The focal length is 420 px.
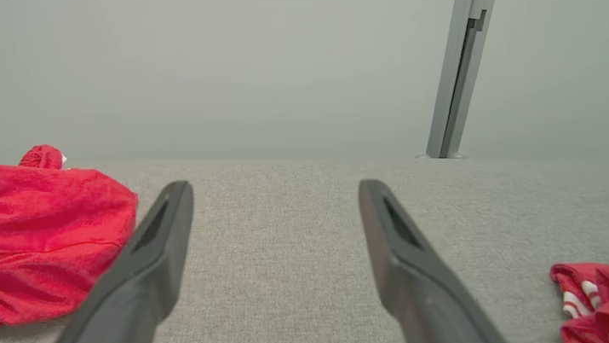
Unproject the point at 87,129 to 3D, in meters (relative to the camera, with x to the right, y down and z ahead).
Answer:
(-0.382, -0.074, 0.713)

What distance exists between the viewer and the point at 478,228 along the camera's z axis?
34.9 centimetres

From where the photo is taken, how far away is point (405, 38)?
695 mm

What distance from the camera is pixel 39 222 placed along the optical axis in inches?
10.01

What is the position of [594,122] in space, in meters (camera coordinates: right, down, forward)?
(0.545, -0.092, 0.797)

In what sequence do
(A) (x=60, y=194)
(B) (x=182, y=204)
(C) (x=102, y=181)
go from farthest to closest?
(C) (x=102, y=181)
(A) (x=60, y=194)
(B) (x=182, y=204)

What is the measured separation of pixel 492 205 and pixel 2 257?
380mm

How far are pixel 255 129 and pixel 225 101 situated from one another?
7.2cm

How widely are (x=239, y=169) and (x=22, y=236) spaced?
23.4 cm

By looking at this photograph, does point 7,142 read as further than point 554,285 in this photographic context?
Yes

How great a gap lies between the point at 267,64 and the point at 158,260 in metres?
0.646

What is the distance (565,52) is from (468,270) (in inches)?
24.16

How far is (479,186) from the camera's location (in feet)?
1.391

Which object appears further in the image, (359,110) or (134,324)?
(359,110)

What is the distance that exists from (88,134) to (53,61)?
0.133 meters

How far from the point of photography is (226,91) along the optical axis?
2.319 ft

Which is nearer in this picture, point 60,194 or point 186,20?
point 60,194

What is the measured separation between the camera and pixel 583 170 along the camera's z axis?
0.477 meters

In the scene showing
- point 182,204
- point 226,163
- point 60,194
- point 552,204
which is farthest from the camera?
point 226,163

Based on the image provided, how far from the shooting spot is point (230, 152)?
75.9 cm

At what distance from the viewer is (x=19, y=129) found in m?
0.702

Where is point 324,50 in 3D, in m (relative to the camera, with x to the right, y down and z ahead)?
(0.034, -0.200, 0.691)

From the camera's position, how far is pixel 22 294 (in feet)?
0.767
